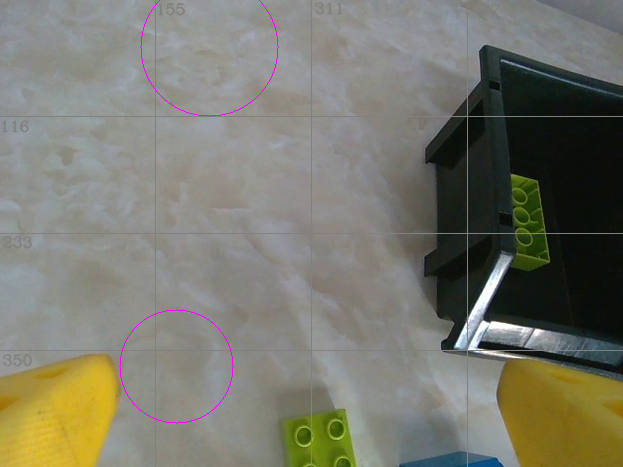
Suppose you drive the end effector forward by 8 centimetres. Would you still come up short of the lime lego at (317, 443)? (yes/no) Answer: No
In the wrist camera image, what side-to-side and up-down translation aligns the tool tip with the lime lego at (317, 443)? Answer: Slide 0.5 centimetres right and 9.5 centimetres down.
